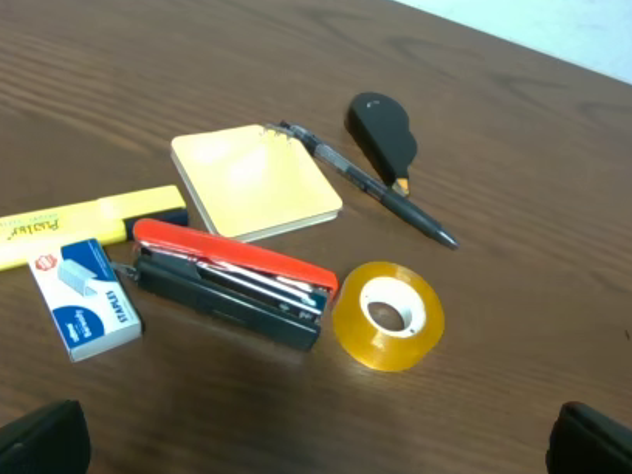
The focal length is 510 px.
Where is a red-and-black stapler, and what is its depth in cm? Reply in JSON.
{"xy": [234, 285], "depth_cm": 24.1}
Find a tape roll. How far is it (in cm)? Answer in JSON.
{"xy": [388, 315], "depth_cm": 27.1}
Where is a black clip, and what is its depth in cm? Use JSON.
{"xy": [381, 129], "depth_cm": 35.6}
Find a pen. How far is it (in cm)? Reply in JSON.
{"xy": [375, 188], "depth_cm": 33.0}
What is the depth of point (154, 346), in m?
0.228
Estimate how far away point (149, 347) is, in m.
0.227
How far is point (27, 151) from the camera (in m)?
0.280
